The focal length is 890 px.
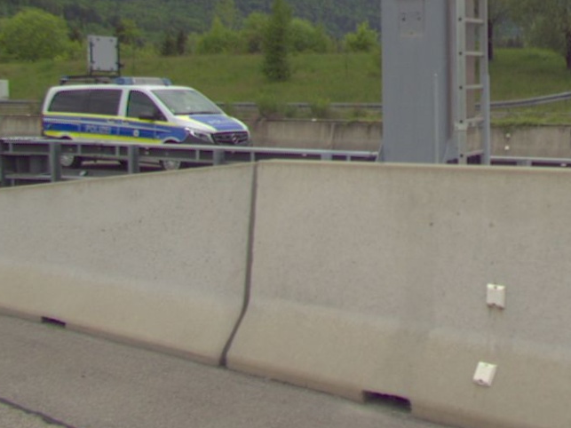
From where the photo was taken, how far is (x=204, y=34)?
7645cm

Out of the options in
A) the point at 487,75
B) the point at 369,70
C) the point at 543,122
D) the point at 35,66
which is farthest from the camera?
the point at 35,66

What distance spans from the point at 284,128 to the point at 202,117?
7.09 meters

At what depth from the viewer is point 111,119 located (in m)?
19.9

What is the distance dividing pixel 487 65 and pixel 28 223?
3821mm

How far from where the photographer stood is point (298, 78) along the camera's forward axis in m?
58.5

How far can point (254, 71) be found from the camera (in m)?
62.5

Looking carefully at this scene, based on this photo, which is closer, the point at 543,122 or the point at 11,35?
the point at 543,122

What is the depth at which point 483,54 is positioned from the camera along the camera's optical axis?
295 inches

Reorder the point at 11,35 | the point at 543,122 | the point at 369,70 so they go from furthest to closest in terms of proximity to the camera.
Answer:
the point at 11,35 → the point at 369,70 → the point at 543,122

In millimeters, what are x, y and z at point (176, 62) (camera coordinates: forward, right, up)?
(68868, -8103, 11185)

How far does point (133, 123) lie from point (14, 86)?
175 ft

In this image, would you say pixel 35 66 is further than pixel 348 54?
Yes

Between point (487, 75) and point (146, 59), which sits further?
point (146, 59)

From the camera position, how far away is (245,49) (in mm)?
73972

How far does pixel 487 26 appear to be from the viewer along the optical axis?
24.7ft

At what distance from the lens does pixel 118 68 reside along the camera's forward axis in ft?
70.3

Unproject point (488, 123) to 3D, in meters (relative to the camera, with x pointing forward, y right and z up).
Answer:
(7.58, 1.77, 0.75)

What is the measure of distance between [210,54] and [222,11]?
20.1 feet

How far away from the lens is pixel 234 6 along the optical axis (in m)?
80.2

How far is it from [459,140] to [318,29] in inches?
2682

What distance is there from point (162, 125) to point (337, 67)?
42.0 meters

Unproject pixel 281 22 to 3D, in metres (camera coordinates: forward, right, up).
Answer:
(56.54, -0.24, 11.80)
